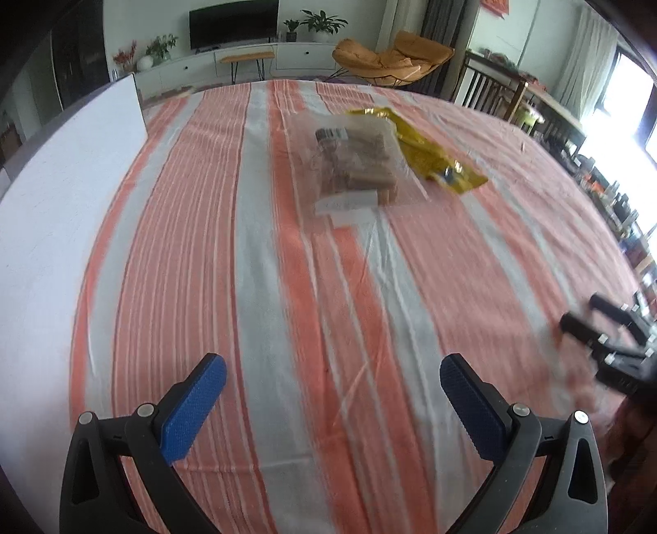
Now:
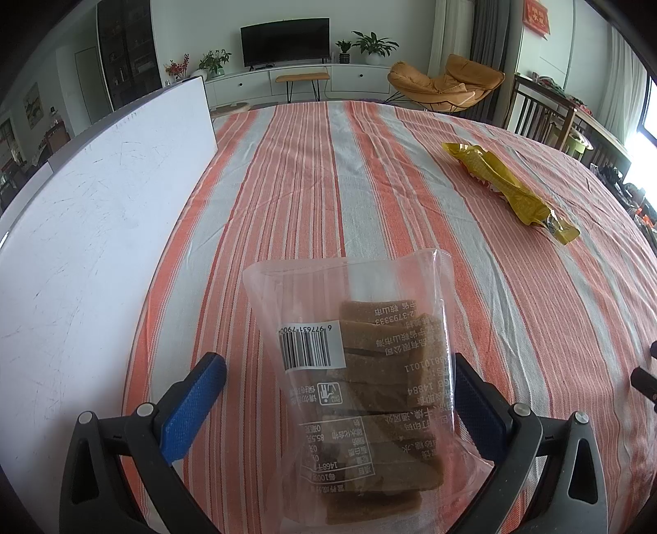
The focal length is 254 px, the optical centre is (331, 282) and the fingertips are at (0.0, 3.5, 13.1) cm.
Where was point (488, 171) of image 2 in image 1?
[391, 131]
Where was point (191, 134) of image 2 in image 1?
[123, 128]
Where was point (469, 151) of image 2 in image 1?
[374, 115]
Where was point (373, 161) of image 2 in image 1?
[277, 132]
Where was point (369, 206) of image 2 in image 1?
[263, 171]
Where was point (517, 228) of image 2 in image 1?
[415, 181]
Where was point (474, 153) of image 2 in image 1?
[379, 116]
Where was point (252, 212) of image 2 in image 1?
[168, 187]
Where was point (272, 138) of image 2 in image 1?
[195, 122]
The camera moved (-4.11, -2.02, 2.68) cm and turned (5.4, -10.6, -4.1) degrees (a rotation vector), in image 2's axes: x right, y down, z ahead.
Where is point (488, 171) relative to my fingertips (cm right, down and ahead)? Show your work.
Match in image 1: (391, 131)
Lens distortion: too large to triangulate
Depth ≈ 19.0 cm
Right of the camera ≈ 14.9 cm
Down from the camera ≈ -10.6 cm
Offset = (right, down, depth) - fingertips = (14.9, -10.6, 19.0) - (0.0, 3.5, 13.1) = (14.9, -14.1, 5.9) cm
Between the fingers? no
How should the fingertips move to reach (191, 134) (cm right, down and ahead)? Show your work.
Match in image 1: (123, 128)
Lens distortion: too large to triangulate
Depth ≈ 18.0 cm
Right of the camera ≈ -13.2 cm
Down from the camera ≈ -13.8 cm
Offset = (right, down, depth) - fingertips = (-13.2, -13.8, 18.0) - (0.0, 3.5, 13.1) = (-13.2, -17.3, 4.9) cm
Between the fingers? no
